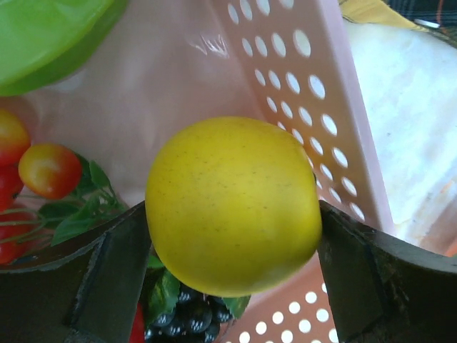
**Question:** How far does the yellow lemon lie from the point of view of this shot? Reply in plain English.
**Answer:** Somewhere near 3.8 inches.

